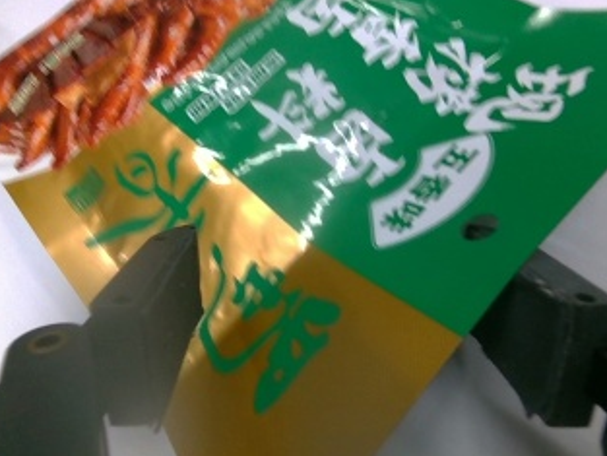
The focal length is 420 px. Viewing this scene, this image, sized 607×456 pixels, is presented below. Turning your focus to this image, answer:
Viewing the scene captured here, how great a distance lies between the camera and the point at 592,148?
0.374ft

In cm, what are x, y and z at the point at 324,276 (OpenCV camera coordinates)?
(0.6, 1.3, 11.3)

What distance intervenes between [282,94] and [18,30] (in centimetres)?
16.2

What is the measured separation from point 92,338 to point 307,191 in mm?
73

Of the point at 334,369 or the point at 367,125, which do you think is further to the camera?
the point at 367,125

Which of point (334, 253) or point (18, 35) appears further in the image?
point (18, 35)

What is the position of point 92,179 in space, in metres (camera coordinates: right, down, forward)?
(-0.072, -0.017, 0.141)

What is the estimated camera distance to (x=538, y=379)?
0.074 meters

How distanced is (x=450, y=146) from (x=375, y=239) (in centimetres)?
3.6

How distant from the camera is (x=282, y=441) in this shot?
81mm

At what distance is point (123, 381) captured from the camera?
68mm

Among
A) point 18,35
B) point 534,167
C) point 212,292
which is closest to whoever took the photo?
point 212,292

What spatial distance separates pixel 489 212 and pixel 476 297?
0.119 ft

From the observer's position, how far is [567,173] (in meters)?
0.112

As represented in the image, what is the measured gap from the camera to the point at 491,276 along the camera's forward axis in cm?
8.6

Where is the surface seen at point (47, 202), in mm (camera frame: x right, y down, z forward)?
(-89, -9, 143)

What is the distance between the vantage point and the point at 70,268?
0.130 m

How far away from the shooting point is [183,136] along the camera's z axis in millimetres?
137

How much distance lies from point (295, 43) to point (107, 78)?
7.2cm

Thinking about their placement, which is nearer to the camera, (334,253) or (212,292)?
(212,292)

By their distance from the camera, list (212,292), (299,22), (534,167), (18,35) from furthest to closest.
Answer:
(18,35), (299,22), (534,167), (212,292)

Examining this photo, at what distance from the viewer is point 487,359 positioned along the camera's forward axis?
0.316ft
